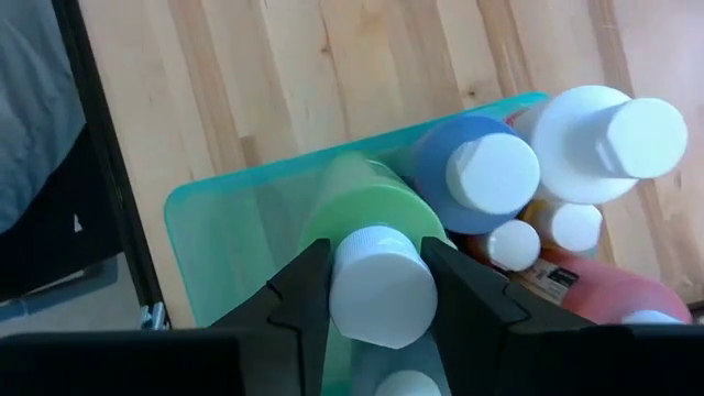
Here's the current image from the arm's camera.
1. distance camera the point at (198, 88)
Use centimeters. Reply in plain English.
The depth is 28.5 cm.
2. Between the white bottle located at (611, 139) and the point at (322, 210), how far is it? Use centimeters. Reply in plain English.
My estimate is 9.9 cm.
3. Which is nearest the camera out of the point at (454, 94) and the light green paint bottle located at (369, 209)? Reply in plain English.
The light green paint bottle located at (369, 209) is in front.
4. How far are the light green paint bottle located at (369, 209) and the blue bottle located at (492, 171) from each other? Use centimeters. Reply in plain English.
About 4.4 cm, straight-line.
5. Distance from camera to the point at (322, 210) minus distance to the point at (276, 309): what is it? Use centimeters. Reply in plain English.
By about 4.6 cm.
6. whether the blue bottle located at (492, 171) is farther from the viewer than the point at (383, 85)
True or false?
false
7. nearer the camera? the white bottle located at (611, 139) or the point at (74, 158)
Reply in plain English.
Looks like the white bottle located at (611, 139).
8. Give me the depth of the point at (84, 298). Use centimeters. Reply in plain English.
Somewhere near 67.1 cm.
